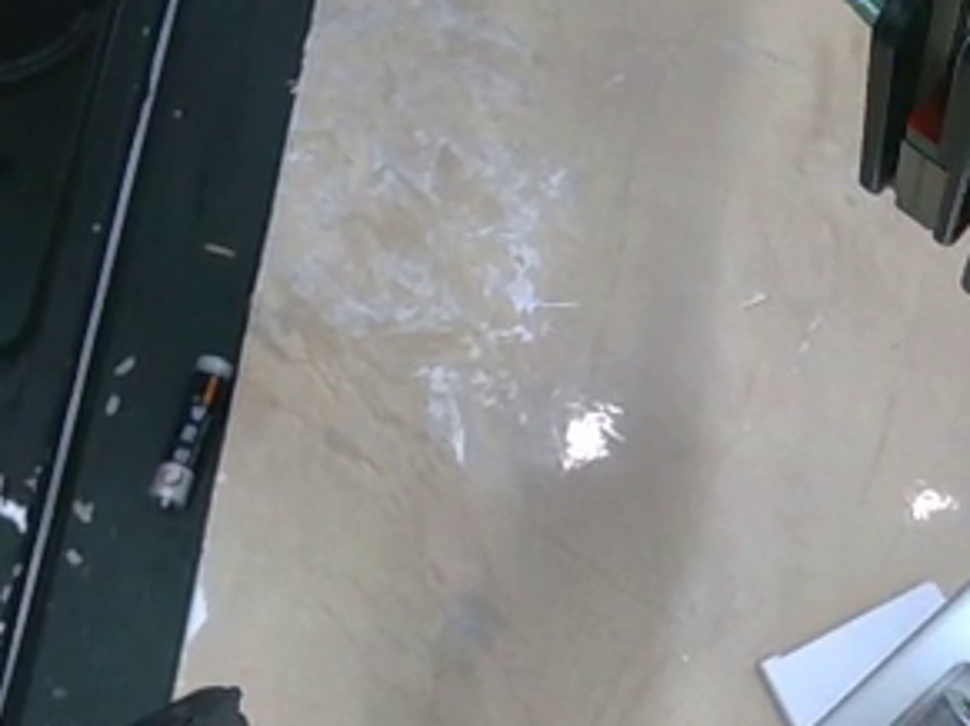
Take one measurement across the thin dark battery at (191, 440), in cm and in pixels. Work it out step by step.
Physical size ≈ 4.5 cm
Endpoints: (165, 509), (223, 356)
Size in the image = sqrt((223 - 165)^2 + (509 - 356)^2) = 164 px
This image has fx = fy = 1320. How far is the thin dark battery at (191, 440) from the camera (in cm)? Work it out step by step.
Distance = focal length * physical size / size in the image = 1320 * 4.5 / 164 = 36.2 cm
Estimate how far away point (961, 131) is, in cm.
15.1
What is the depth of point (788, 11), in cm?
42.9
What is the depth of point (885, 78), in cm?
15.5
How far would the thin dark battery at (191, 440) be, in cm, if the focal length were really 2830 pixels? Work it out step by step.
Distance = focal length * physical size / size in the image = 2830 * 4.5 / 164 = 77.7 cm
